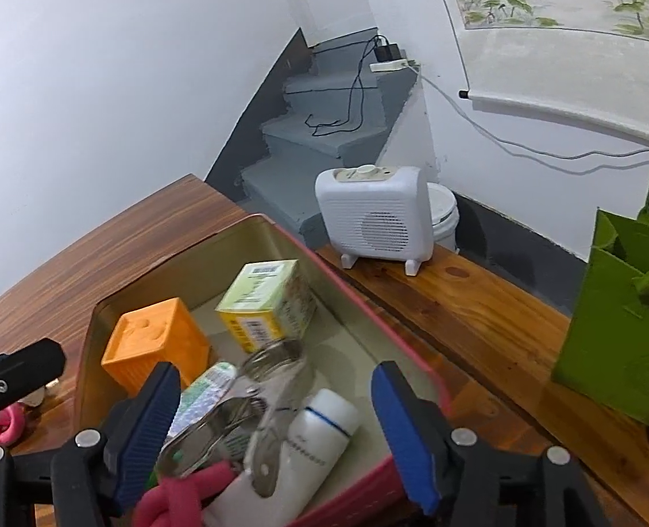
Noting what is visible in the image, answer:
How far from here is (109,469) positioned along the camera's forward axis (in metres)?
0.058

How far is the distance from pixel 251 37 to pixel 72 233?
1493mm

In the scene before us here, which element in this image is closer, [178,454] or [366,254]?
[178,454]

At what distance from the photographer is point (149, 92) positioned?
4.991 feet

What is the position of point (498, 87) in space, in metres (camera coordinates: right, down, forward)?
(0.509, -0.494, 0.824)

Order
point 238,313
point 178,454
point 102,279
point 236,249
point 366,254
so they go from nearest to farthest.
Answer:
point 178,454 < point 238,313 < point 236,249 < point 102,279 < point 366,254

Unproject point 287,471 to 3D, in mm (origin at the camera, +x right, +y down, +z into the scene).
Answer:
(-15, 97, 144)

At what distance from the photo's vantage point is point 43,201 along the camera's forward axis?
144.6 centimetres

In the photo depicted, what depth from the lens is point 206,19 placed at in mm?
1481

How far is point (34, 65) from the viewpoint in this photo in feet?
3.709

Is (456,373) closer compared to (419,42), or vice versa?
(456,373)

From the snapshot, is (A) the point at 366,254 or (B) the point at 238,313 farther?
(A) the point at 366,254

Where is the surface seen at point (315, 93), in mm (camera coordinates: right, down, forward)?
(-25, -820, 1566)

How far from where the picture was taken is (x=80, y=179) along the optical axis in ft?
4.975

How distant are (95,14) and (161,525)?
2.082 m

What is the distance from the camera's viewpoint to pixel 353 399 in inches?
7.67

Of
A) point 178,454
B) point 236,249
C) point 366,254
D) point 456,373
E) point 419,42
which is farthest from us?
point 419,42

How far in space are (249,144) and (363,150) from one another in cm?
91.7

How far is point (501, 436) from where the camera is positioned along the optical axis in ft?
0.496

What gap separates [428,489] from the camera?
6.7 cm

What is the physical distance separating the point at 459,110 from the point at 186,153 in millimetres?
1394

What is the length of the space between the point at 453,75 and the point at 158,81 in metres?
1.430

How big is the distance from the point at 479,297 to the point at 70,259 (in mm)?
839
